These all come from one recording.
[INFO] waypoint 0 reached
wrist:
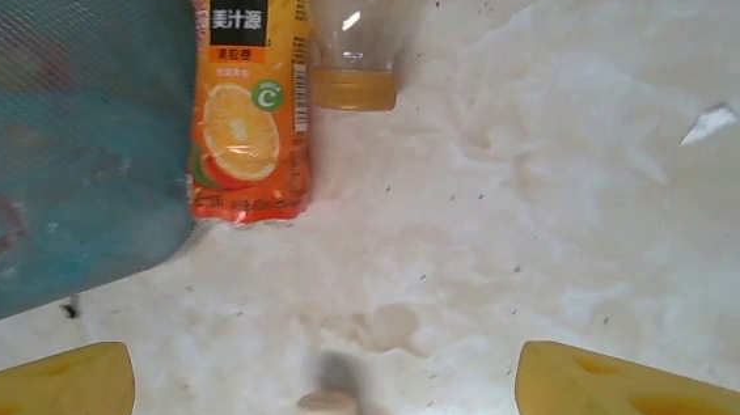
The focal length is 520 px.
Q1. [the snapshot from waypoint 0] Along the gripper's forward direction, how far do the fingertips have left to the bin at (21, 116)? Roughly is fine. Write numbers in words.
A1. fourteen centimetres

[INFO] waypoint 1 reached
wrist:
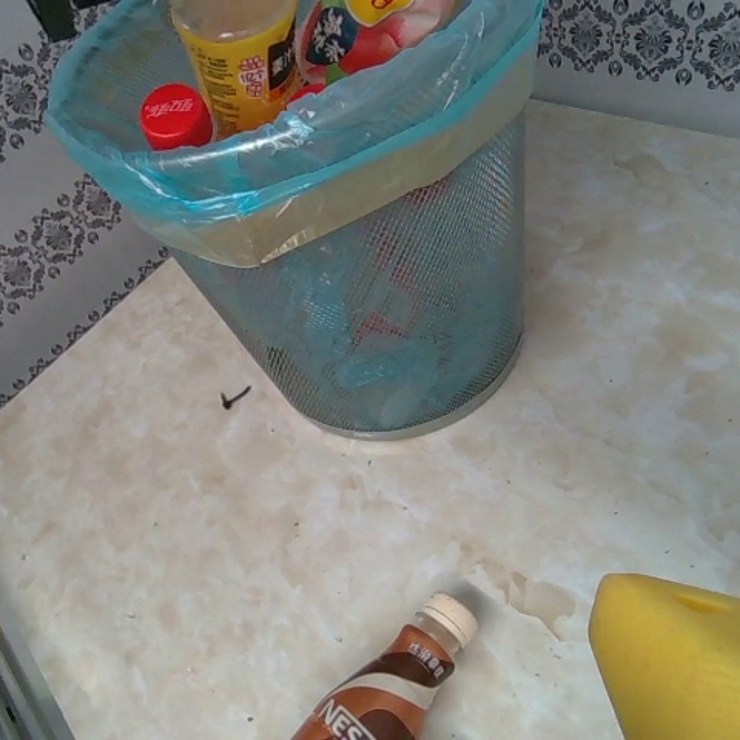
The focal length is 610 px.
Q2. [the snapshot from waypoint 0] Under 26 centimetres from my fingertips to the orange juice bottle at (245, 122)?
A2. yep

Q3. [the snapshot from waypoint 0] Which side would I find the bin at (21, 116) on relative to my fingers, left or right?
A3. left

